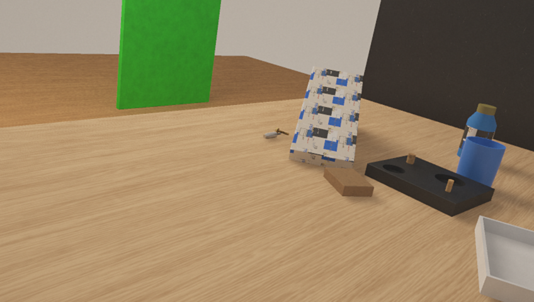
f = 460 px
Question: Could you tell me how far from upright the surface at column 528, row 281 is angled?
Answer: 90°

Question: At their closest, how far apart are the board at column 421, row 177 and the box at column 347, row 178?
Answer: 31 millimeters

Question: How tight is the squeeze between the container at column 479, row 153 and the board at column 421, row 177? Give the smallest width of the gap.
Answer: 6 millimeters

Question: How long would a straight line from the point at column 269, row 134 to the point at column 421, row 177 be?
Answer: 248 millimeters

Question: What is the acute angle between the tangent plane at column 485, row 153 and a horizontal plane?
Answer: 90°

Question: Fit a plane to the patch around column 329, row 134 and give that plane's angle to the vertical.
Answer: 68°

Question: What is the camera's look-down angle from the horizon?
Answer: 19°

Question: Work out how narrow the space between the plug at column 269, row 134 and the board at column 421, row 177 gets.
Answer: 170 millimeters

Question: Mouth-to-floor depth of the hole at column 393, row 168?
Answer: 7 millimeters

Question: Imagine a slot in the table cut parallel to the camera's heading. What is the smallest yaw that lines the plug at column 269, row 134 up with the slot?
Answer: 40°

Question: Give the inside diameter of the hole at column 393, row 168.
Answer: 33 millimeters

